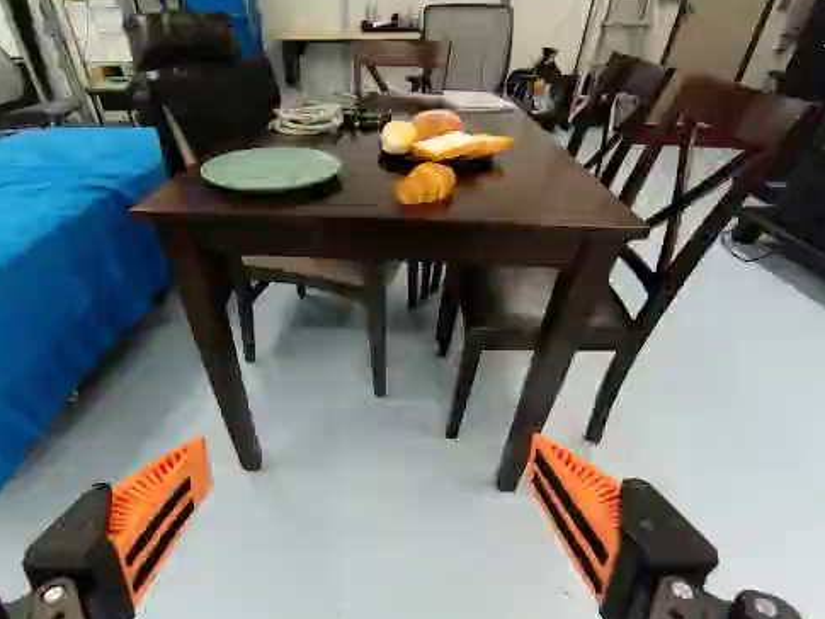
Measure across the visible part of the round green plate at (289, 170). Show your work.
Physical size: about 25.2 cm
Edges: (201, 170), (339, 170)
Size in the image = 339 - 201 = 138 px
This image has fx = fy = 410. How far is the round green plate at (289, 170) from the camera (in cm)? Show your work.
Distance from the camera = focal length * physical size / size in the image = 410 * 25.2 / 138 = 74.9 cm
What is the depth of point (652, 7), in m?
4.013
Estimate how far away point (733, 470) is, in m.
1.108
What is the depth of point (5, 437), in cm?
101.4
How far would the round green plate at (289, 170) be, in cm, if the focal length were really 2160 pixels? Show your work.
Distance from the camera = focal length * physical size / size in the image = 2160 * 25.2 / 138 = 394.4 cm
